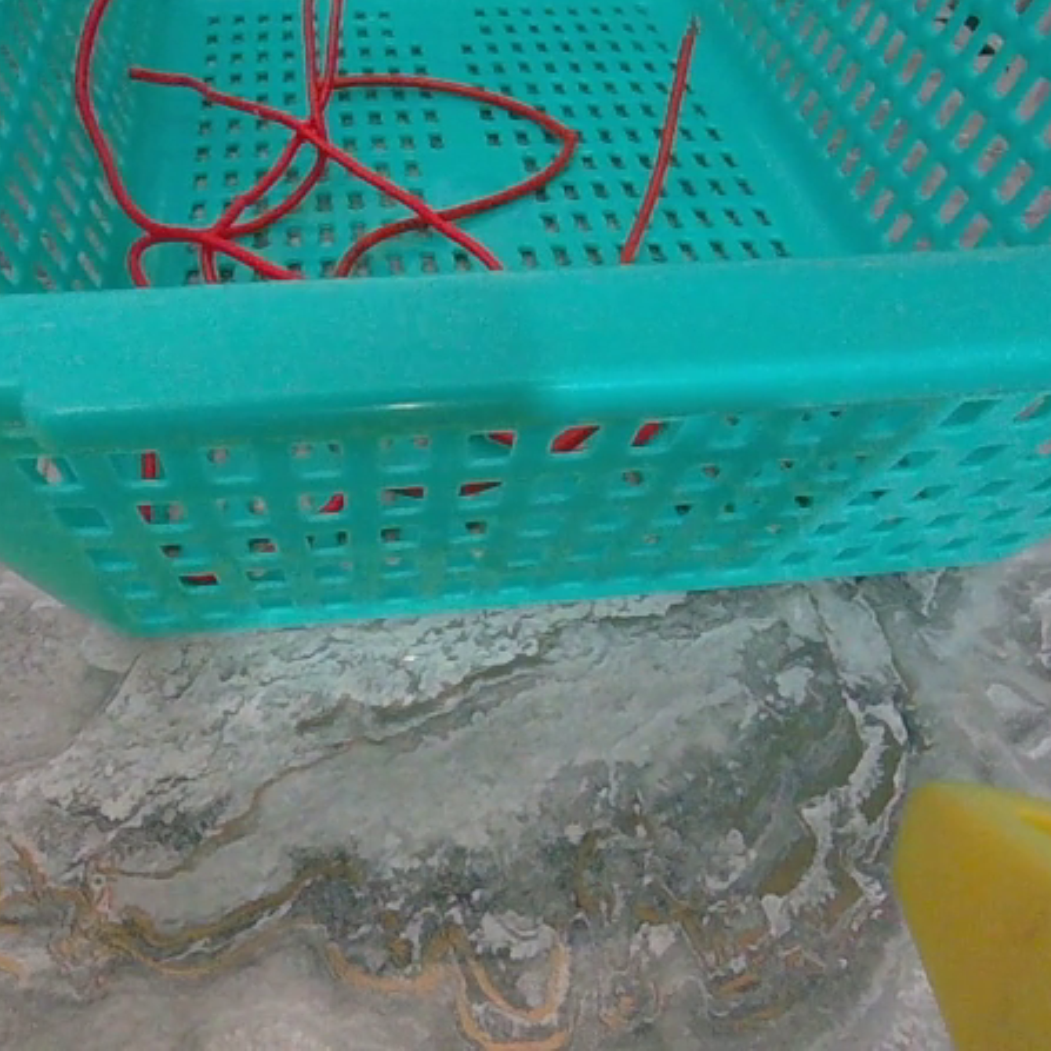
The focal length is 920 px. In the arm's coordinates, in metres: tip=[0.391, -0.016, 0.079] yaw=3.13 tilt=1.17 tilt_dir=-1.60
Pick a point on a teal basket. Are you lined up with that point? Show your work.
Teal basket: pixel (889, 344)
Spot straight below the gripper: (435, 991)
Error right in the image ≈ 0.038 m
Error up in the image ≈ 0.026 m
Image right, in the arm's axes = (cos(yaw), sin(yaw)) = (cos(3.13), sin(3.13)) = (-1.000, 0.012)
Image up, in the arm's axes = (-sin(yaw), cos(yaw)) = (-0.012, -1.000)
Move = error right × image right + error up × image up = 0.038 × (-1.000, 0.012) + 0.026 × (-0.012, -1.000) = (-0.038, -0.026) m
New position = tip + move = (0.391, -0.016) + (-0.038, -0.026) = (0.353, -0.042) m
Distance to move = √((-0.038)² + (-0.026)²) = 0.046 m
Lined up (within 0.02 m)? 0.046 ≥ 0.02, so no
